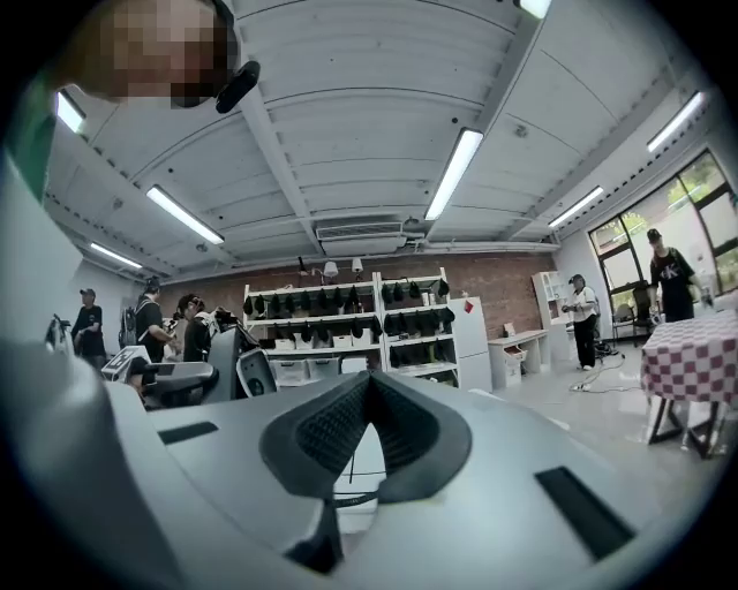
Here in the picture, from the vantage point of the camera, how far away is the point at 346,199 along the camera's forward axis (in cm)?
234.8

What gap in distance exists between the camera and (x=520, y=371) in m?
2.330

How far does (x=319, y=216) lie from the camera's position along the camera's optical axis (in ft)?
7.830

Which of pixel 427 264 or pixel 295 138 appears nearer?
pixel 295 138

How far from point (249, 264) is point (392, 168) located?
3448mm

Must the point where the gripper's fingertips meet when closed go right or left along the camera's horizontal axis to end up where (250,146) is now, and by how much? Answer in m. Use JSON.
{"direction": "left", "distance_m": 1.237}

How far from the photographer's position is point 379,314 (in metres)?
2.468

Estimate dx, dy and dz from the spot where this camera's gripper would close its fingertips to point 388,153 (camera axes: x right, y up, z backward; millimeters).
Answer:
(196, 1558, -1541)

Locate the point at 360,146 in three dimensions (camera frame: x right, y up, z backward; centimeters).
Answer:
(-11.4, 150.7, -154.3)

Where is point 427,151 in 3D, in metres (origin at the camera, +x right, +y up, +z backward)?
(0.631, 1.546, -1.607)

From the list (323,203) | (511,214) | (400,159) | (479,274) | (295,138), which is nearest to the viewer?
(295,138)

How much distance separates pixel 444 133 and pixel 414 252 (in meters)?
2.147

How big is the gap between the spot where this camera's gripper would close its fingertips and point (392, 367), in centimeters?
243.5

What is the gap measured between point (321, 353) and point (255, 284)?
2.213 metres

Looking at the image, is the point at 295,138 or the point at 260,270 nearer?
the point at 295,138

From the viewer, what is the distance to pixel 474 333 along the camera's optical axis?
2431 millimetres

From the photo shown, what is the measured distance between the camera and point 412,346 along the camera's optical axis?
2.442m

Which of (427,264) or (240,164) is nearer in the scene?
(240,164)

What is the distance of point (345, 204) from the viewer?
8.036ft

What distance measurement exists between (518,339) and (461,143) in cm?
317.7

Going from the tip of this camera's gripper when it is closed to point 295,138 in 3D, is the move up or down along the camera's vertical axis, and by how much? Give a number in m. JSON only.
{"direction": "up", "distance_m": 1.556}

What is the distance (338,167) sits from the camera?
70.35 inches

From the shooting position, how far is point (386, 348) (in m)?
2.349

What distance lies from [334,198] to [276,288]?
2.193 metres

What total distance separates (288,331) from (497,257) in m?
4.531

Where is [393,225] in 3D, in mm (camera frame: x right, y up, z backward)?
(361, 1012, -2658)

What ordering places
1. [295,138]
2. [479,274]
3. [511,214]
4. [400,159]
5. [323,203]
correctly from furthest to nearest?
[479,274] > [511,214] > [323,203] > [400,159] > [295,138]
